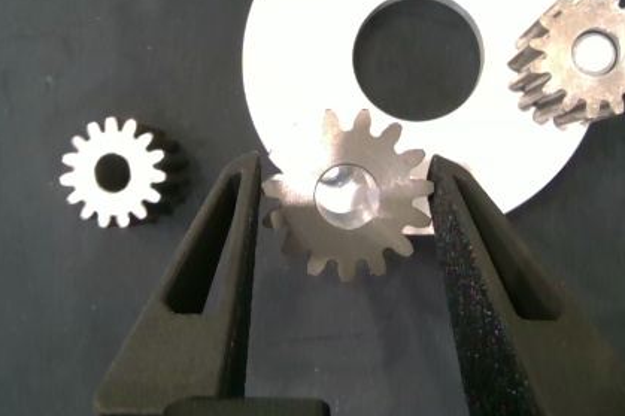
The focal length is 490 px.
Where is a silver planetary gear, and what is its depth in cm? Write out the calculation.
Location: (579, 64)
Edges: (570, 0), (602, 118)
Size in the image = √((602 - 570)² + (118 - 0)²) = 122 px
Actual size ≈ 4.0 cm
Distance = focal length · actual size / size in the image = 490 · 4.0 / 122 = 16.1 cm
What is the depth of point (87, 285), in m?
0.210
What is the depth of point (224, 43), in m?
0.203
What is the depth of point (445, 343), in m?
0.196
